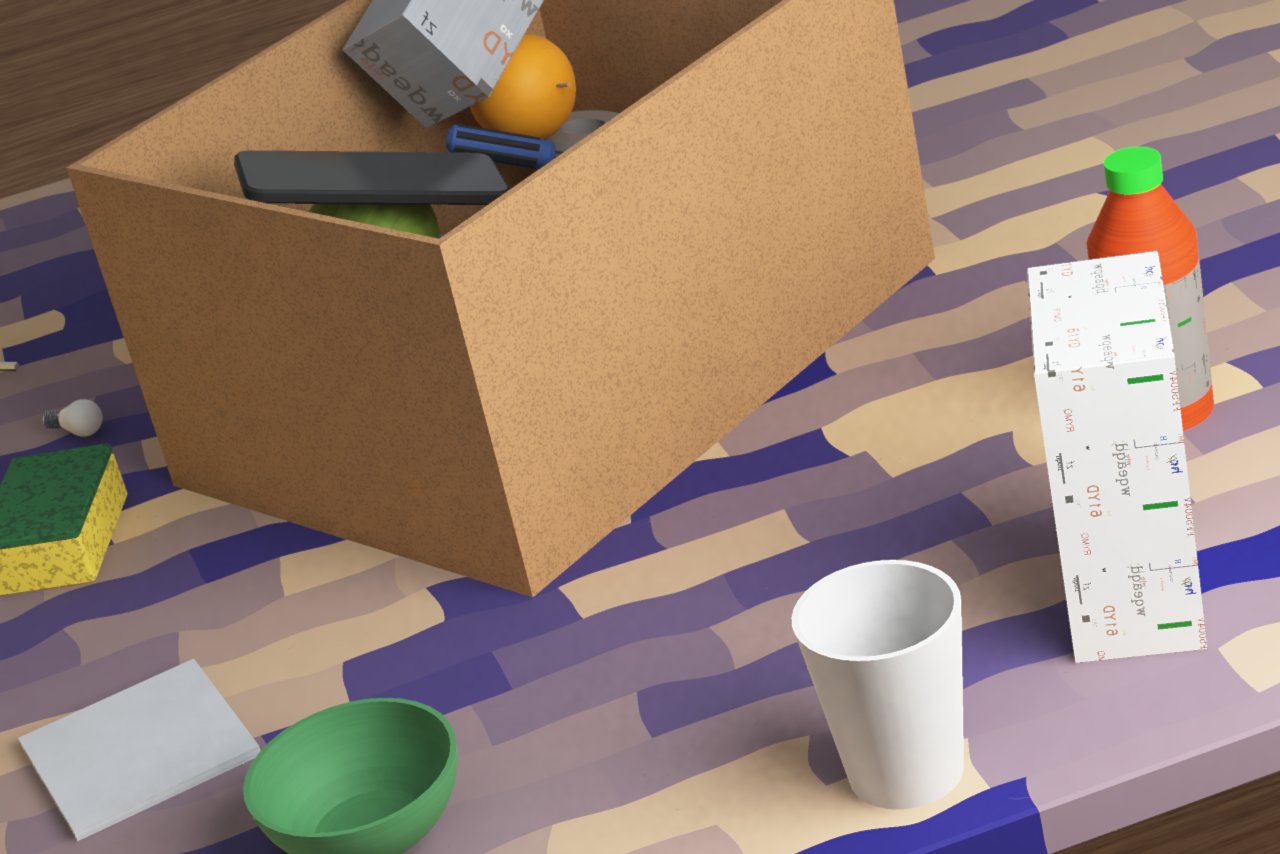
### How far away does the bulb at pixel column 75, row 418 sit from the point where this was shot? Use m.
1.73 metres

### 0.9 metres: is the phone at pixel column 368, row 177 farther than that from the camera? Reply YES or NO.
YES

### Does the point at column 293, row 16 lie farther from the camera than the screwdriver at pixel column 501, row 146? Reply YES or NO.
YES

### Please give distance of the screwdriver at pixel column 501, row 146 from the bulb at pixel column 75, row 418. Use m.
0.33 metres

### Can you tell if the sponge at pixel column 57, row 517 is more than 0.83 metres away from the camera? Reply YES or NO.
YES

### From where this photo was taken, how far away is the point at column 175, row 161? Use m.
1.61 metres

